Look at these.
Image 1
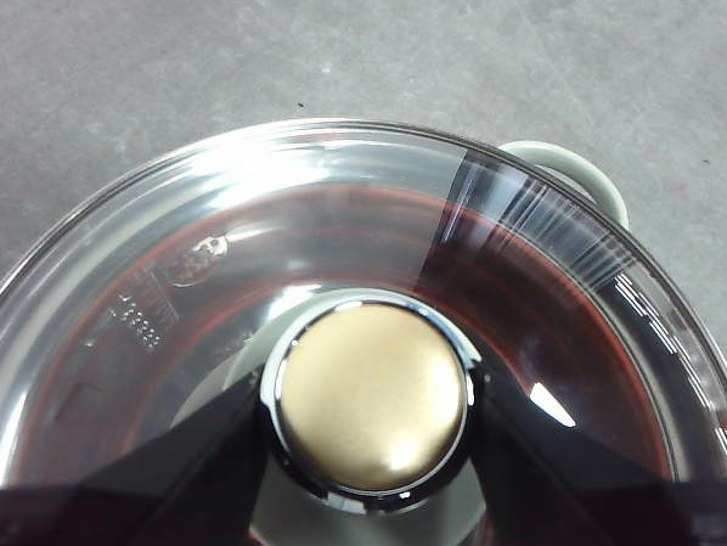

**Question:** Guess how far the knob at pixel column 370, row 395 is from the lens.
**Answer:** about 0.115 meters

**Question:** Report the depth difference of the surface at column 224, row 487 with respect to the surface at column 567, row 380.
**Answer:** about -0.123 meters

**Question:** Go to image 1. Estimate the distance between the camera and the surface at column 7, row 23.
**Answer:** about 0.420 meters

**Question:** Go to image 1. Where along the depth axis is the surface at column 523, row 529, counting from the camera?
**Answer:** about 0.091 meters

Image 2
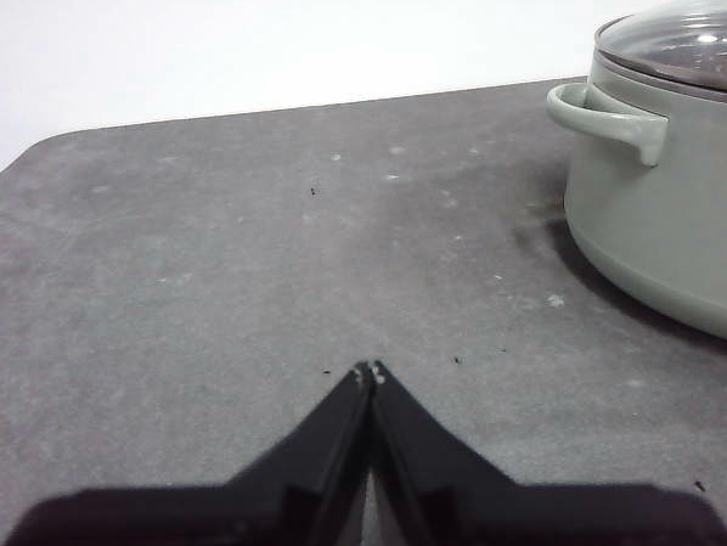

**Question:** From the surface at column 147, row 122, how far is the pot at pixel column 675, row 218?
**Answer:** about 0.680 meters

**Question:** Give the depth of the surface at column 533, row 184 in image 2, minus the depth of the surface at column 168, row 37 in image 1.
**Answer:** 0.072 meters

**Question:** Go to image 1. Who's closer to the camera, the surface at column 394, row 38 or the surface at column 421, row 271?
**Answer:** the surface at column 421, row 271

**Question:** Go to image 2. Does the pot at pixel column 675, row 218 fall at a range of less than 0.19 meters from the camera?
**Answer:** no

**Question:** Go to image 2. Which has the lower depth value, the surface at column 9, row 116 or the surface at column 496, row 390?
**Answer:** the surface at column 496, row 390

